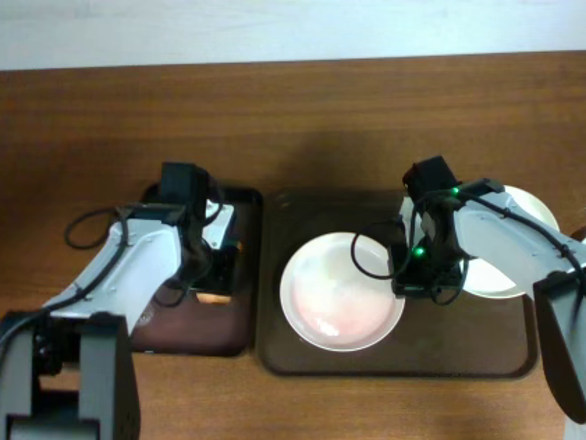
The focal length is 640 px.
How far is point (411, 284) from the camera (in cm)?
83.5
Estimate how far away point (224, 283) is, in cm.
83.2
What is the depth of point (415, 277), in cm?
84.3
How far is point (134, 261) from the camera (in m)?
0.573
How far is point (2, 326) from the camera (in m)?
0.473
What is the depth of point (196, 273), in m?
0.789
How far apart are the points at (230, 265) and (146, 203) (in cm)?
18.3
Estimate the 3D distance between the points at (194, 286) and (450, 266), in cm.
33.4
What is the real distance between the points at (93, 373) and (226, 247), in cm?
38.9
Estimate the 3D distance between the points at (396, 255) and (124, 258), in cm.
38.6
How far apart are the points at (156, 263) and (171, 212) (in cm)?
7.5
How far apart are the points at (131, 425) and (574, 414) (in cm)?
36.3
